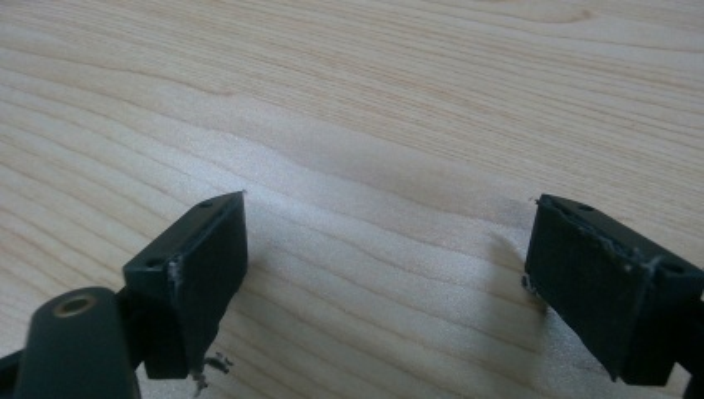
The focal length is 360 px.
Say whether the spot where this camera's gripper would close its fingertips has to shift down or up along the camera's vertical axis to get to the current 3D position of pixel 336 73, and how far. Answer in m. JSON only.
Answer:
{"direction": "up", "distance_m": 0.055}

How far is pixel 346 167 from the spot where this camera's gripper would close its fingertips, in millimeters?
21

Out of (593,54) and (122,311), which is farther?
(593,54)

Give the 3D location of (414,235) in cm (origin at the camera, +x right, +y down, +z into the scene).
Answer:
(1.9, 1.1, 10.8)

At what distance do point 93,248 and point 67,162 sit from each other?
0.04 meters

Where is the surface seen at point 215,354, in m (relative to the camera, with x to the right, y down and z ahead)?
(-0.035, 0.040, 0.093)

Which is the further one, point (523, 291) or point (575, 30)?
point (575, 30)

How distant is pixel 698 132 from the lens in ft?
0.41

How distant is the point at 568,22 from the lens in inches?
6.04

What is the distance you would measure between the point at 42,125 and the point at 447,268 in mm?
147

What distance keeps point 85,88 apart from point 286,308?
11.5 cm

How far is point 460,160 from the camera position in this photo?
120mm

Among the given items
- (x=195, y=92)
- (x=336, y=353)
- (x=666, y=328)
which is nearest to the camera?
(x=666, y=328)

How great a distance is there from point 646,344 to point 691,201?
0.264ft

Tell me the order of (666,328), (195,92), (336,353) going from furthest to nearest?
(195,92) > (336,353) > (666,328)

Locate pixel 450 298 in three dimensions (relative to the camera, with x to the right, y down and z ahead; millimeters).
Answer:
(28, 27, 100)

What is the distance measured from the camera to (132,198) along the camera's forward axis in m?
0.11

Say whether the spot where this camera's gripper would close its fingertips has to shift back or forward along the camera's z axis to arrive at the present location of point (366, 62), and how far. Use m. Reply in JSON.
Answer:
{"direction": "forward", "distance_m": 0.029}

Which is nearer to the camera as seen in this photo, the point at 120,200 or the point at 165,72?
the point at 120,200

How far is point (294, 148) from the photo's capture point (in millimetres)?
122

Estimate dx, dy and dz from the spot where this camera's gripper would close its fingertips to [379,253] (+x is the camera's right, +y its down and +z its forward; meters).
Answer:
(-0.001, 0.009, -0.007)

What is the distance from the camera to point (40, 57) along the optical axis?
143mm

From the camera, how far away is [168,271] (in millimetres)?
60

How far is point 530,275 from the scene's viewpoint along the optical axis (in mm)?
101

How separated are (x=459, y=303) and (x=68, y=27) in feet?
0.61

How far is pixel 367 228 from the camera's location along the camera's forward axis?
109mm

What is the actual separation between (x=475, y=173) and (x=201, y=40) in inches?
4.73
